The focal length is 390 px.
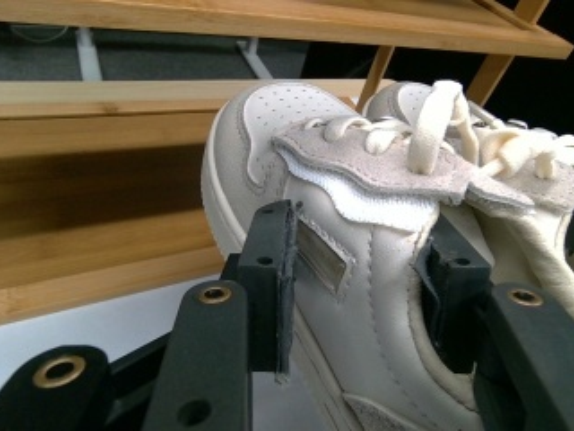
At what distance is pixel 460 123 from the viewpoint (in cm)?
11.9

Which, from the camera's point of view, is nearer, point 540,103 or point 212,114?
point 212,114

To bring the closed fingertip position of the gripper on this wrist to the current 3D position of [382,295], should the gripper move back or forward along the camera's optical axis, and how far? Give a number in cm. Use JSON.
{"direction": "back", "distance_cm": 2.9}

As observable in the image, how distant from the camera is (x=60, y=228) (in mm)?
294

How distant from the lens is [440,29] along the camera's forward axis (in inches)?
8.78

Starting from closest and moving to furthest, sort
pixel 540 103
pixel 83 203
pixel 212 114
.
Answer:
1. pixel 83 203
2. pixel 212 114
3. pixel 540 103

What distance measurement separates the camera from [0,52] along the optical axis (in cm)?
159.4

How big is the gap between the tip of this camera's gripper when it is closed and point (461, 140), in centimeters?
5.2

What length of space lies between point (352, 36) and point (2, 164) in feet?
0.96

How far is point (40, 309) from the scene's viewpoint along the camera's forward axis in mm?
248

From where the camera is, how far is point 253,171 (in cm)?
12.8

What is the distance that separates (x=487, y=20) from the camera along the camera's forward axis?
27.9 centimetres

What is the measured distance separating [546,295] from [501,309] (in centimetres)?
1.0

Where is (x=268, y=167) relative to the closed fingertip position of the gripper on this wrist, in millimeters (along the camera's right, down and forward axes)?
(-23, -22, 9)

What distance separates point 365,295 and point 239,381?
0.141 feet

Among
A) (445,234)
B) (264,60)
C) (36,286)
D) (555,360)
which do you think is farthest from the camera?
(264,60)

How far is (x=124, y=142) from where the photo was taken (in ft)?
1.23

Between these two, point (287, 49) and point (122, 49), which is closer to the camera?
point (122, 49)

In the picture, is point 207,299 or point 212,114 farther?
point 212,114

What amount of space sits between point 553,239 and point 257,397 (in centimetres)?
20.3

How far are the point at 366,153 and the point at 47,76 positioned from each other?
1819 millimetres

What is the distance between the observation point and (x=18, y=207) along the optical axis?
0.30m

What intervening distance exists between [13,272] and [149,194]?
110 millimetres

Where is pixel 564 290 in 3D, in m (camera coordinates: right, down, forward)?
(0.066, 0.018, 0.088)

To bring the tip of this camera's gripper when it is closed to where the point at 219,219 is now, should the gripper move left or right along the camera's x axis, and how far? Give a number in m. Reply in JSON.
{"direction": "left", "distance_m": 0.040}

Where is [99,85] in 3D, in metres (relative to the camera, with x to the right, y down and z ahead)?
(-0.216, -0.150, 0.463)

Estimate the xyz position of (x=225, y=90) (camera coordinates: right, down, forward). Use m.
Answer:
(-0.077, -0.157, 0.496)
